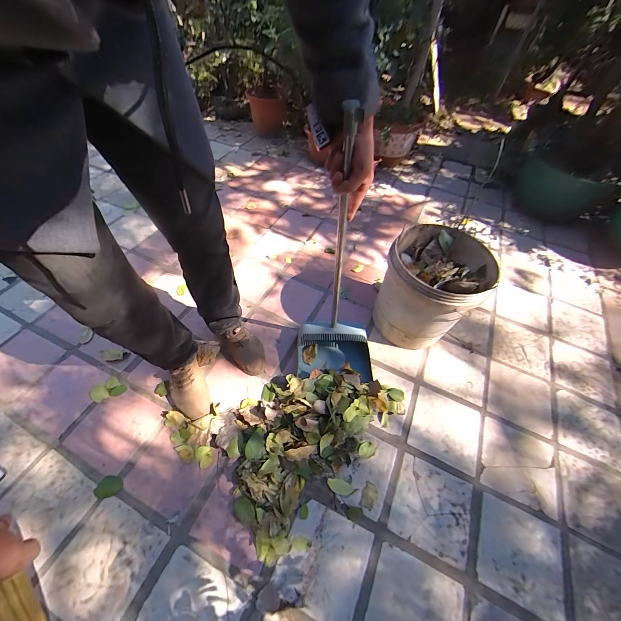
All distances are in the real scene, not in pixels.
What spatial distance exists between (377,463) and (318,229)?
1028mm

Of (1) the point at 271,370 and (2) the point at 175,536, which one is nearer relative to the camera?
(2) the point at 175,536

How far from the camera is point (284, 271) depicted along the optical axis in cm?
115.1

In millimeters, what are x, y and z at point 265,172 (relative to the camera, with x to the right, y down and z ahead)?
(-273, -836, 1647)

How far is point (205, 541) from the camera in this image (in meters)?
0.627

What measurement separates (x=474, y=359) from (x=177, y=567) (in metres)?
1.008

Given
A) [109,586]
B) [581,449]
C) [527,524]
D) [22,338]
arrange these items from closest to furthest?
[109,586], [527,524], [581,449], [22,338]

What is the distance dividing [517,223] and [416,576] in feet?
5.420

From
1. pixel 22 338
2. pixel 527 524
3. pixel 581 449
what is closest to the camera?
pixel 527 524

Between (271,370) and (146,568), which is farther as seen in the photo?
(271,370)

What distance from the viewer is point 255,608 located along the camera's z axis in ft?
1.885

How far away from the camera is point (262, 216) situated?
137.3 cm

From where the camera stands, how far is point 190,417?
0.759m

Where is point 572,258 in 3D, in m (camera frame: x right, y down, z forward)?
(1.117, -0.224, 1.158)

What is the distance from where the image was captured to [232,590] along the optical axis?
587 millimetres

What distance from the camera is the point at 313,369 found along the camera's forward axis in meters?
0.880

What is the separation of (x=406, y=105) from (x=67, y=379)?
2027 mm

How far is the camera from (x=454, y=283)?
0.788 metres

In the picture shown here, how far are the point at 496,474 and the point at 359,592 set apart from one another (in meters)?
0.459

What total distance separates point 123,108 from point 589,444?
129.6 cm

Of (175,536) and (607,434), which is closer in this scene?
(175,536)

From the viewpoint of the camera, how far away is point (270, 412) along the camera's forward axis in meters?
0.786

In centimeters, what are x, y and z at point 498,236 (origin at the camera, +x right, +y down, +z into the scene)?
(95.7, -37.8, 138.4)
